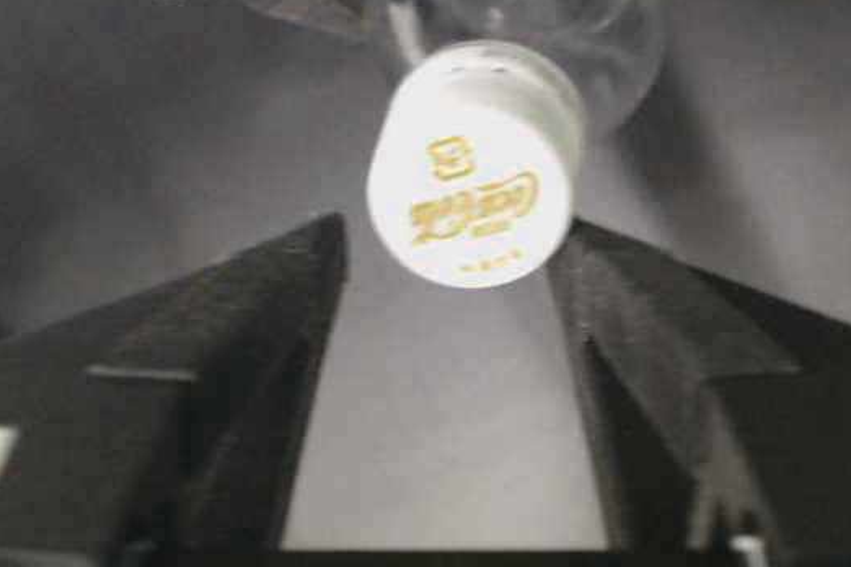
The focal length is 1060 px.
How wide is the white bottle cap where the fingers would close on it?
1.2 inches.
